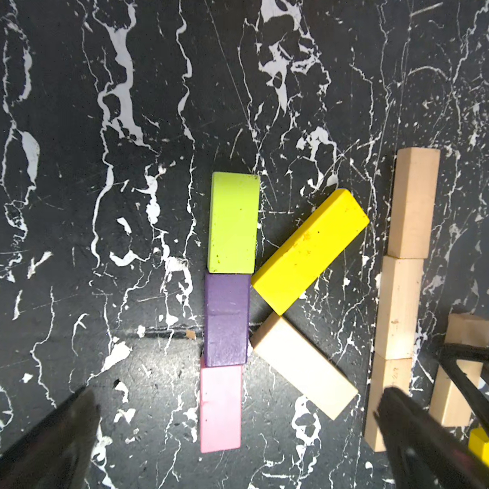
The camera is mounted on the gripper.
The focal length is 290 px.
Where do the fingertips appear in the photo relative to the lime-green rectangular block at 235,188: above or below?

below

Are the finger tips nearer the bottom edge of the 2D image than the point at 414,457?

no

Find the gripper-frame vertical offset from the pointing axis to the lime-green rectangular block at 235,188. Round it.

up 3 cm

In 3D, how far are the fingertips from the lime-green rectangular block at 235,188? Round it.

roughly 12 cm

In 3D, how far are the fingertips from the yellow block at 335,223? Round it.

roughly 14 cm

